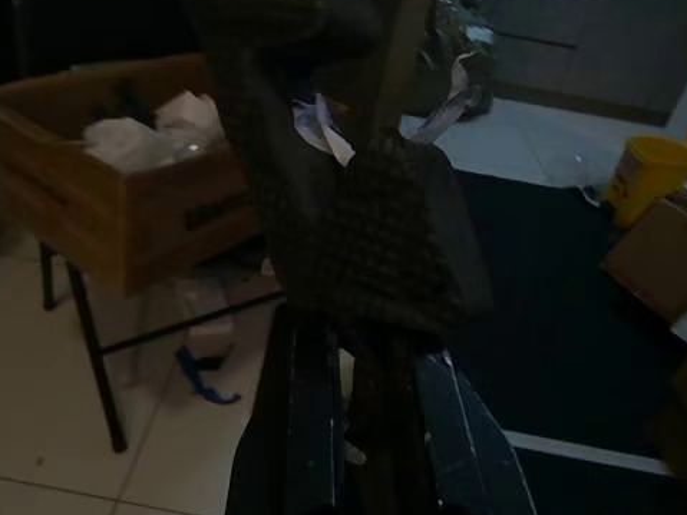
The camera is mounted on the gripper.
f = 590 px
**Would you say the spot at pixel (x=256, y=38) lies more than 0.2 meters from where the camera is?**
no

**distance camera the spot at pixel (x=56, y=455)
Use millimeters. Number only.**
889

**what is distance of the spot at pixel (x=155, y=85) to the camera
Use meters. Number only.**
0.903

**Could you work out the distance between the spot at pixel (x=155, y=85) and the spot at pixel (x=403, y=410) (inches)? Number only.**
36.5

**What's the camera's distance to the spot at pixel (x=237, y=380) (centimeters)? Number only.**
107.4

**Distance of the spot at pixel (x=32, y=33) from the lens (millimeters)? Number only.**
832

